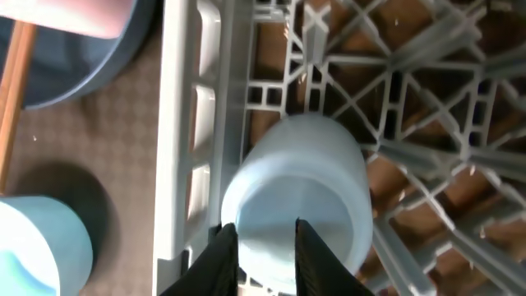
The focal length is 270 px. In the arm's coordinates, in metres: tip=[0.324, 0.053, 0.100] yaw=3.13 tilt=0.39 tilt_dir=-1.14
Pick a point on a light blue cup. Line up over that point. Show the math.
Light blue cup: pixel (297, 189)
Going straight down, the gripper lands at: (261, 241)
Gap right in the picture ≈ 0.013 m
Gap up in the picture ≈ 0.019 m
Picture right, in the arm's axes = (cos(yaw), sin(yaw)) = (cos(3.13), sin(3.13)) = (-1.000, 0.012)
Picture up, in the arm's axes = (-sin(yaw), cos(yaw)) = (-0.012, -1.000)
Move = gap right × picture right + gap up × picture up = 0.013 × (-1.000, 0.012) + 0.019 × (-0.012, -1.000) = (-0.013, -0.019) m
New position = tip + move = (0.324, 0.053) + (-0.013, -0.019) = (0.311, 0.034) m
Length of the move = √((-0.013)² + (-0.019)²) = 0.023 m
Lined up before the move (within 0.02 m)? 0.023 ≥ 0.02, so no
